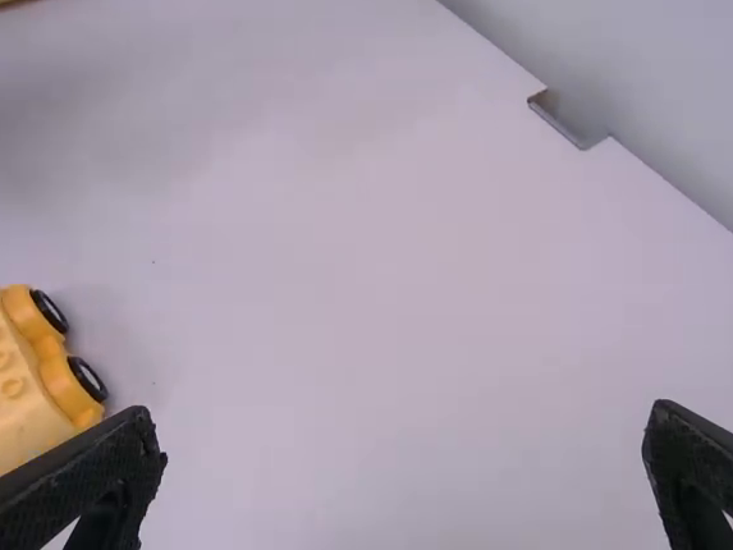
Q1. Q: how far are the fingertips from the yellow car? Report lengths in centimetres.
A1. roughly 20.4 cm

